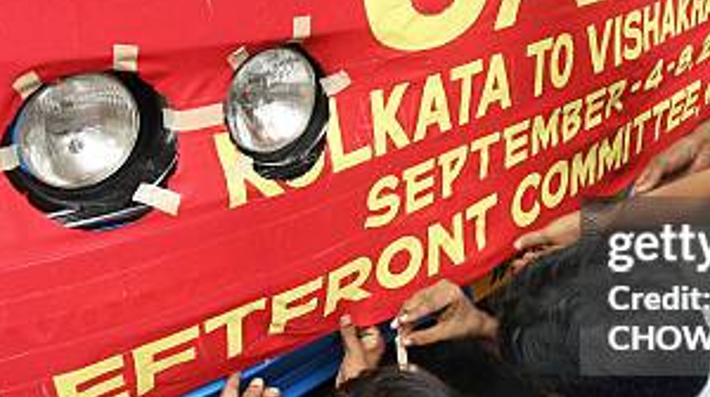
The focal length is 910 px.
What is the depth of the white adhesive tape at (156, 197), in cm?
122.2
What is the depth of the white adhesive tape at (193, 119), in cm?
124.6
